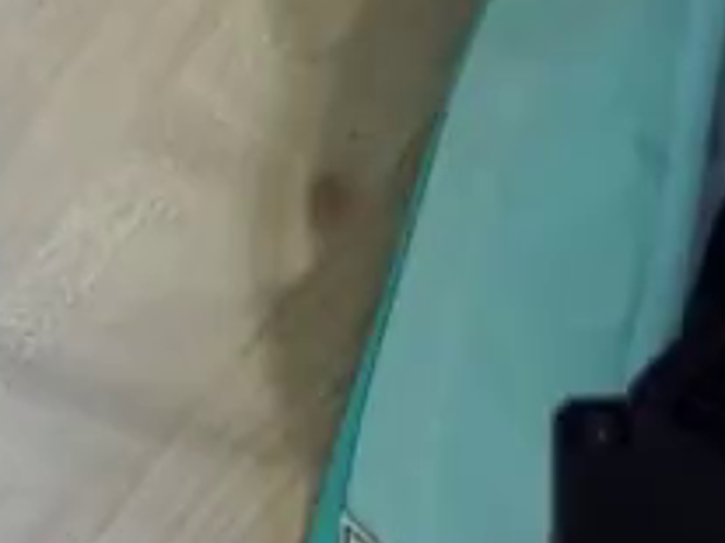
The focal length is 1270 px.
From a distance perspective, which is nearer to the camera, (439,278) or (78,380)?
(439,278)

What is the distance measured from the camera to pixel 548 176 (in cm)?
20.8

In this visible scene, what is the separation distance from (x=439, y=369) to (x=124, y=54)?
0.091 m

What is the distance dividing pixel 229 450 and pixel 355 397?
0.031 metres

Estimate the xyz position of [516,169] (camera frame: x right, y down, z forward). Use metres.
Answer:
(0.026, -0.017, 0.213)

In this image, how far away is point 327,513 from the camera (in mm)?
289

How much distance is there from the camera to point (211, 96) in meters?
0.265

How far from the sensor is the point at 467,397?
0.222 m

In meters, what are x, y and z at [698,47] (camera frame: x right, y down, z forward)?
(0.051, -0.034, 0.187)

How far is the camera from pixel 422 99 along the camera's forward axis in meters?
0.270

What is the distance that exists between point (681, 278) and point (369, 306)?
0.105 m

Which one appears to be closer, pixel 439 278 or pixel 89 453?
pixel 439 278

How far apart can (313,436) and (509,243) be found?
96mm

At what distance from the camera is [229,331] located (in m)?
0.282

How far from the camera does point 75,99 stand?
263 millimetres

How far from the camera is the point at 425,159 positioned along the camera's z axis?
0.274 meters

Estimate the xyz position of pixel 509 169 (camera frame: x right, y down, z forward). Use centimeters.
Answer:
(2.5, -1.7, 21.4)

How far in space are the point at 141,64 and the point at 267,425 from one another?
84mm

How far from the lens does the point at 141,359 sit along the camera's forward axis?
0.282m
